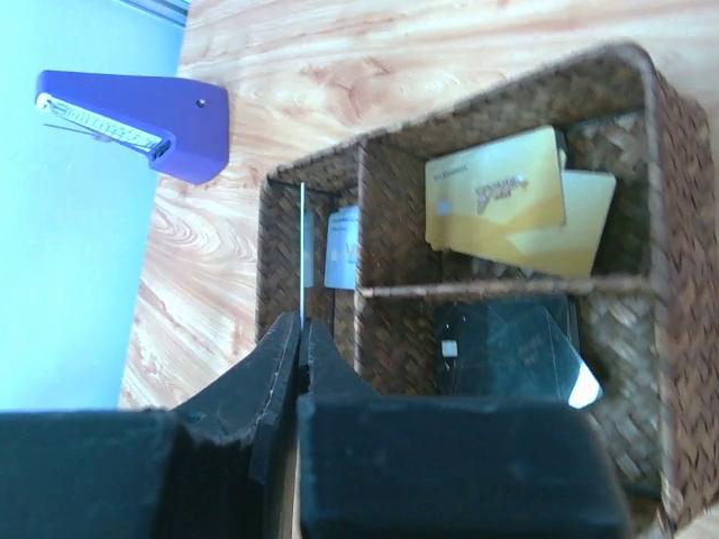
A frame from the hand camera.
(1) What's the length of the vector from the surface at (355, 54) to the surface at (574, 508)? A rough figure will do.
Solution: 44 cm
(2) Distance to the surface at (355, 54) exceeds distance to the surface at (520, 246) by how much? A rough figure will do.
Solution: 14 cm
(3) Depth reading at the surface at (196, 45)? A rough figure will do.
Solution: 67 cm
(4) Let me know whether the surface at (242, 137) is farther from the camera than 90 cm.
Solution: No
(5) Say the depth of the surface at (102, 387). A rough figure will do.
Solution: 80 cm
